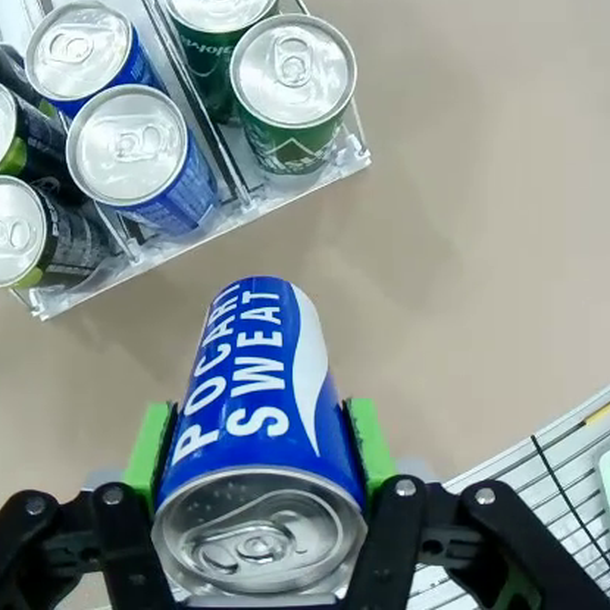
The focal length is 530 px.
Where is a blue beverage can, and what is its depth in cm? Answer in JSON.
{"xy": [262, 493], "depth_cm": 9.9}
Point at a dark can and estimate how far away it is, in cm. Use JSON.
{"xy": [16, 238], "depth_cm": 22.6}
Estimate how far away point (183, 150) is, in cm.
20.9
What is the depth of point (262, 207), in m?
0.342
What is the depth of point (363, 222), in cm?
34.6
